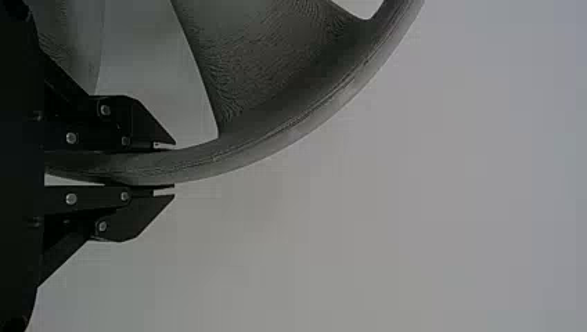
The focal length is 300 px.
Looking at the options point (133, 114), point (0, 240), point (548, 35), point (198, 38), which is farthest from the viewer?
point (548, 35)

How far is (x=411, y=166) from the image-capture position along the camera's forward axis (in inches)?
8.90

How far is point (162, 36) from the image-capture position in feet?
0.77

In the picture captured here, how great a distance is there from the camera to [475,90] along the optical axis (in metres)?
0.22

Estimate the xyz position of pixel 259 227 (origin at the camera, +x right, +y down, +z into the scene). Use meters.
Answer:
(-0.028, 0.047, 0.238)

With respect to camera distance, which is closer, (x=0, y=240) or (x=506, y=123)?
(x=0, y=240)

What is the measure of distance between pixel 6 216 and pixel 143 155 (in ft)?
0.17

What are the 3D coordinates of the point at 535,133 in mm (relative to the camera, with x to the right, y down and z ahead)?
(177, -26, 218)

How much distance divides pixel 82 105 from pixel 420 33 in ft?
0.72

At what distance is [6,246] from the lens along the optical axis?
70mm

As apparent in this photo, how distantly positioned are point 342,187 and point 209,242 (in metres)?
0.12

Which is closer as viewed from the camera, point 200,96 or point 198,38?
point 198,38

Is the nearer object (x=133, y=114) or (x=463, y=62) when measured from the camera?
(x=133, y=114)

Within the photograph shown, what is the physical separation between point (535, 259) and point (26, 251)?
29.3 cm

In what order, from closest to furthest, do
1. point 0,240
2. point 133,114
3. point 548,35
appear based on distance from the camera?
point 0,240
point 133,114
point 548,35

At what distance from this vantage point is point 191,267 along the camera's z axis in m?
0.24

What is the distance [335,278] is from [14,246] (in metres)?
0.20

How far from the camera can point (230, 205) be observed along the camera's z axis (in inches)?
9.41

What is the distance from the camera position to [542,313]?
0.735 feet

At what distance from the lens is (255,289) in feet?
0.79

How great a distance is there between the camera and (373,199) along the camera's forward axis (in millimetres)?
230

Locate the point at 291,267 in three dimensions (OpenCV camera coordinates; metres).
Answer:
(-0.003, 0.079, 0.238)

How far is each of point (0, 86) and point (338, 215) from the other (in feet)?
0.66
